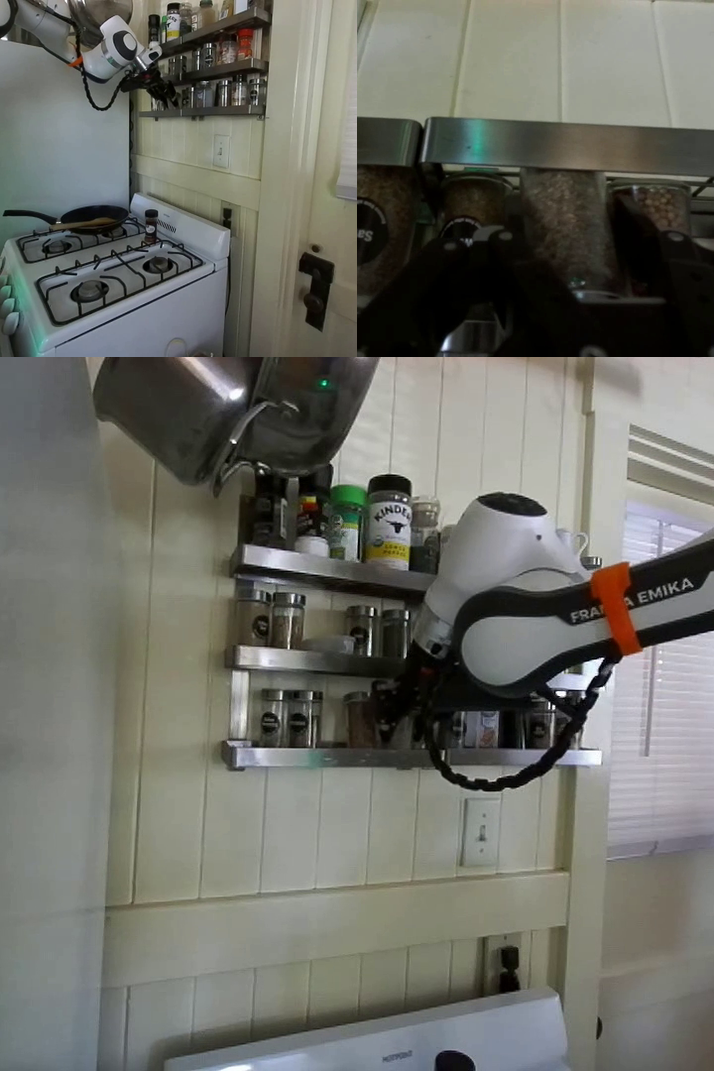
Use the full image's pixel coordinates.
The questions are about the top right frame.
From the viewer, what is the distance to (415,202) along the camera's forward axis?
0.582ft

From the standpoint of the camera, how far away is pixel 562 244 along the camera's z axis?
143 mm

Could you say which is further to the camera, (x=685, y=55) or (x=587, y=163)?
(x=685, y=55)

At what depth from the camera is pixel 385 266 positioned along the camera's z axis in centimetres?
15.3

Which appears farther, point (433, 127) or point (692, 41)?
point (692, 41)

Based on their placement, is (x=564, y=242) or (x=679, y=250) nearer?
(x=679, y=250)

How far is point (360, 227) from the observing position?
0.499 ft

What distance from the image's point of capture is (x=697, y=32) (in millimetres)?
332

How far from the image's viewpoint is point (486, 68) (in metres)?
0.30

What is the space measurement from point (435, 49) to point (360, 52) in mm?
63

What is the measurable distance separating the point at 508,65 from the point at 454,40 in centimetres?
5.3

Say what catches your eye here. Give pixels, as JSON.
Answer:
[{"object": "clear spice bottle", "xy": [566, 223]}]

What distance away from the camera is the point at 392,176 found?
16.8cm

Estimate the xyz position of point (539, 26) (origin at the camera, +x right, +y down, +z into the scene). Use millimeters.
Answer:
(3, -134, 321)

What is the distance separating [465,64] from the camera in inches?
11.67

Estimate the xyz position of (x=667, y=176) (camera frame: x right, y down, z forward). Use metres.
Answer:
(0.063, -0.001, 0.182)

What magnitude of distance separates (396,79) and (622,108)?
180 mm

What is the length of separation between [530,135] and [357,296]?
0.10 meters
